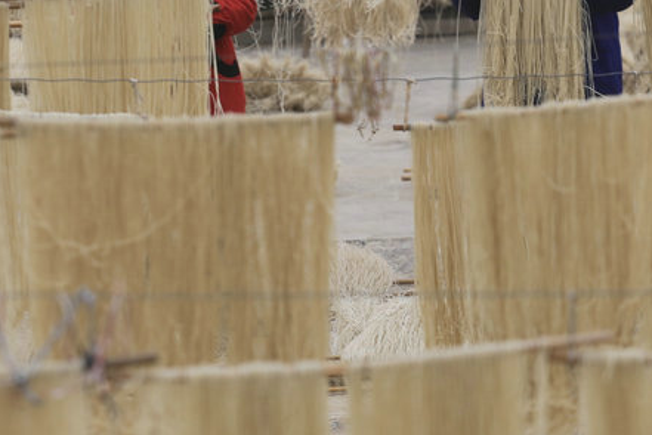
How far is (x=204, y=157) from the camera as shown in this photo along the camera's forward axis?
6748 millimetres

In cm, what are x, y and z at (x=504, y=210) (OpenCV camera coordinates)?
(42, -2, 743)

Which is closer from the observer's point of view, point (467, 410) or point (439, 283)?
point (467, 410)

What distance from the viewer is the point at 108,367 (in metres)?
5.54

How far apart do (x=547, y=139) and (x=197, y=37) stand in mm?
3698

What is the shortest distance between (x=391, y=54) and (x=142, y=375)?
15.9m

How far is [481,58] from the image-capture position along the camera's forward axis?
1104 centimetres

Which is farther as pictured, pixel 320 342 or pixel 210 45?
pixel 210 45

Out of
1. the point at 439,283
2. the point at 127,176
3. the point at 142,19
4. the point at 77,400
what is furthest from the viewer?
the point at 142,19

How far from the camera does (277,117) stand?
671cm

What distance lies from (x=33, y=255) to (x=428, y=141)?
174cm

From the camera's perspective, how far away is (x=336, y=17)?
21202mm

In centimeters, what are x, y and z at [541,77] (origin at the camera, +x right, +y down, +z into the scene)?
(74, -48, 1087)

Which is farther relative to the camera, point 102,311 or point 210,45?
point 210,45

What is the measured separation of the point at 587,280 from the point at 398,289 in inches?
300

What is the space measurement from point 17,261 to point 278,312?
0.94 m

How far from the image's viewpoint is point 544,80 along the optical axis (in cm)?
1087

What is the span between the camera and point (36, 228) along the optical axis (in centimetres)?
682

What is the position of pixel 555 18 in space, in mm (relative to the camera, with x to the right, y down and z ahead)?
(775, -672, 10688)

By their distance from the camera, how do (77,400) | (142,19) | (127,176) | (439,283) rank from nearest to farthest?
1. (77,400)
2. (127,176)
3. (439,283)
4. (142,19)

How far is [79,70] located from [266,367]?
5.04m

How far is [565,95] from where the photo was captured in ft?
35.6

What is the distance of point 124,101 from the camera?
35.3 feet
